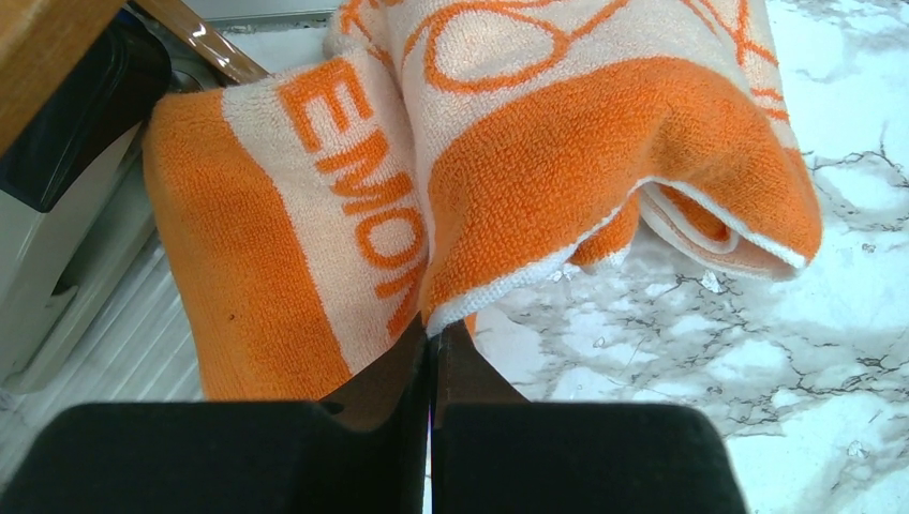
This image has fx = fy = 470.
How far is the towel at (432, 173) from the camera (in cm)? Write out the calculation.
Physical size ≈ 25.3 cm
Edges: (163, 242), (781, 85)
Size in pixels = √((781 - 163)² + (242 - 85)²) = 638 px
Depth = focal length · physical size / size in pixels = 470 · 25.3 / 638 = 18.6 cm
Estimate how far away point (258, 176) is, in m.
0.16
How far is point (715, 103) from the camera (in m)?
0.13
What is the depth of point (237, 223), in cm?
16.2
